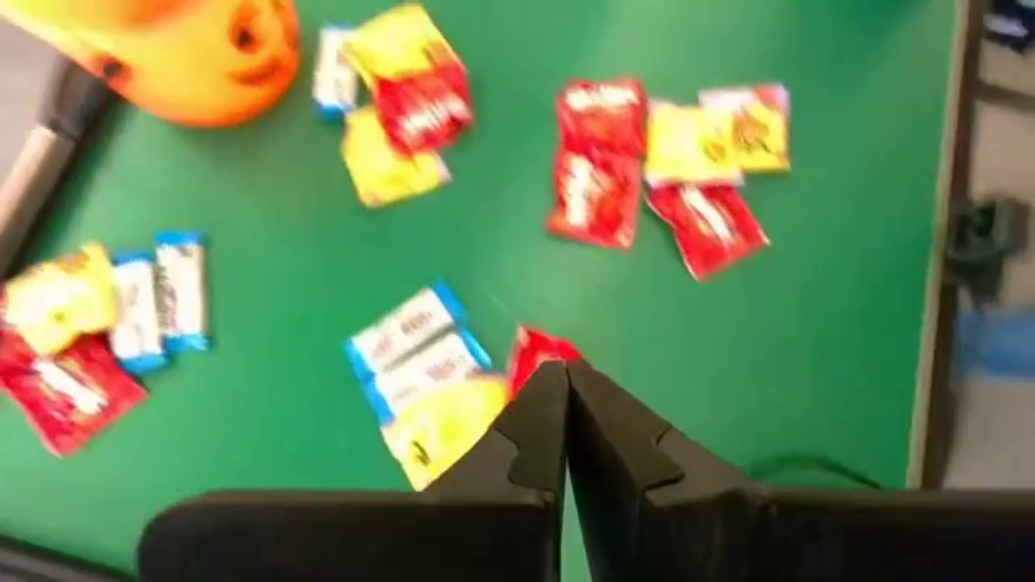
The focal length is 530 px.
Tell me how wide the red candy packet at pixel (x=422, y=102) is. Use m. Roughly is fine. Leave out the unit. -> 0.08
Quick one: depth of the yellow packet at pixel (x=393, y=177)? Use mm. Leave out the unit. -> 434
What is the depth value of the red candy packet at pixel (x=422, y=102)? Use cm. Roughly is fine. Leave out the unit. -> 44
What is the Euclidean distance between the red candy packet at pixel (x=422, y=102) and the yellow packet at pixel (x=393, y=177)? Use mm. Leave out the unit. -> 69
